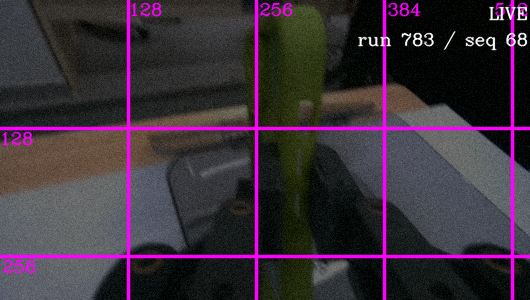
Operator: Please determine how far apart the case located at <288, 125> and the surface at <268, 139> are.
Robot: Roughly 34 mm in a straight line.
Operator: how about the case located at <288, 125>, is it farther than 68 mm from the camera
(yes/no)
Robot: yes
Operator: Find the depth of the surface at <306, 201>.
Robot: 99 mm.
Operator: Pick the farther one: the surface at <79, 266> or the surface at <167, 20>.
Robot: The surface at <167, 20>.
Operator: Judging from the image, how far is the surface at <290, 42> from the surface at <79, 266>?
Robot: Best guess: 252 mm.
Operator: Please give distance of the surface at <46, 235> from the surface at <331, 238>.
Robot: About 268 mm apart.
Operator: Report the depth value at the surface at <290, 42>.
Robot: That's 82 mm.
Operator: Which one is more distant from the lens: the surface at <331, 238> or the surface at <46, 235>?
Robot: The surface at <46, 235> is the more distant one.
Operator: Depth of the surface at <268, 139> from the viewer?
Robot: Close to 123 mm.
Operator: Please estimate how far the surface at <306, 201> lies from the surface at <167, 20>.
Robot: That's roughly 2126 mm.
